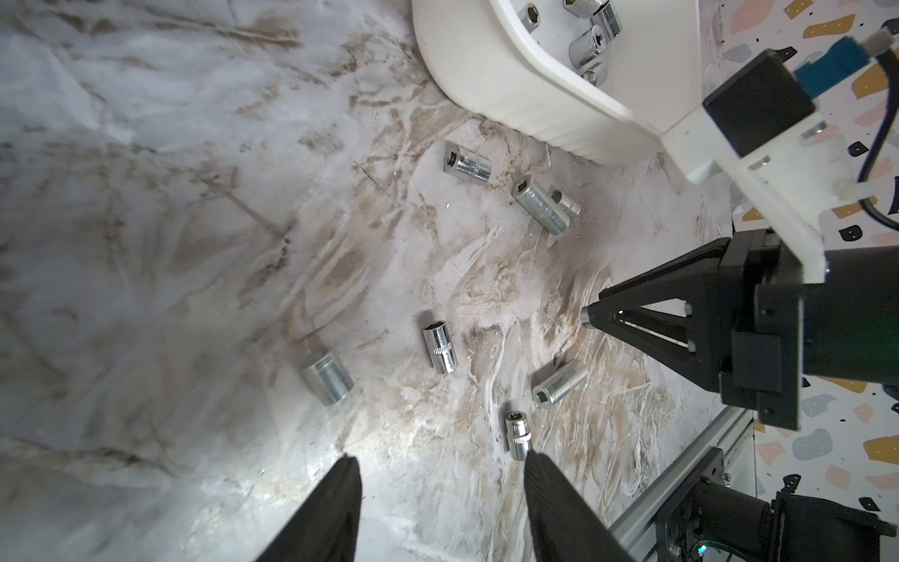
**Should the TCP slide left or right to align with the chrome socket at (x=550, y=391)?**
right

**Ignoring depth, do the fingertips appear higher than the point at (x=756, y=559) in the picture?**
yes

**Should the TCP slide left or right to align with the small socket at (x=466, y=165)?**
right

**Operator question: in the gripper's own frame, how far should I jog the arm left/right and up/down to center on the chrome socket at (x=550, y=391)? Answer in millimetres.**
right: 73 millimetres / down: 66 millimetres

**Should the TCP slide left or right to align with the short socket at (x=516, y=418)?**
right

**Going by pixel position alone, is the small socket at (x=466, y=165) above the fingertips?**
yes

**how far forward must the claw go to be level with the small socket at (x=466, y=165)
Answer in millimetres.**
127 millimetres

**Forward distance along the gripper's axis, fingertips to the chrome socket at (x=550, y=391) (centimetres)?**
10.1 centimetres

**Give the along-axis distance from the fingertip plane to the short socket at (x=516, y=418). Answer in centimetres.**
8.7 centimetres

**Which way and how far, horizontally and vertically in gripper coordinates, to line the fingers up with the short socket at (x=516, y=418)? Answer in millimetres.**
right: 47 millimetres / down: 74 millimetres

